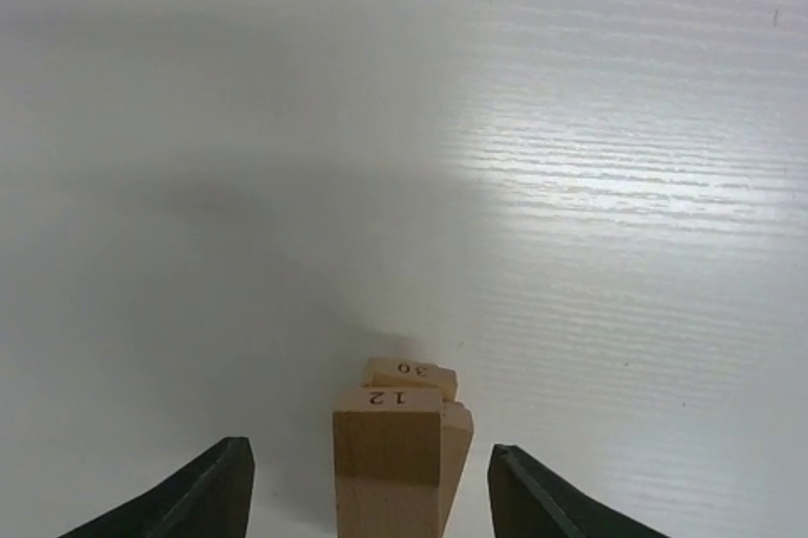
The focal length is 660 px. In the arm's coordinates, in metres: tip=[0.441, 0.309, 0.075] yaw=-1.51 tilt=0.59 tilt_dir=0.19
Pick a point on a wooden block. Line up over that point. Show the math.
Wooden block: at (388, 429)
Going straight down, the gripper lands at: (364, 455)
Gap right in the image ≈ 0.005 m
Gap up in the image ≈ 0.007 m
Image right, in the arm's axes = (cos(yaw), sin(yaw)) = (cos(-1.51), sin(-1.51)) = (0.061, -0.998)
Image up, in the arm's axes = (-sin(yaw), cos(yaw)) = (0.998, 0.061)
Move = gap right × image right + gap up × image up = 0.005 × (0.061, -0.998) + 0.007 × (0.998, 0.061) = (0.007, -0.005) m
Goal = tip + move = (0.441, 0.309) + (0.007, -0.005) = (0.448, 0.304) m
Distance to move = √(0.007² + (-0.005)²) = 0.009 m
Lined up to begin with (within 0.02 m)? 0.009 < 0.02, so yes
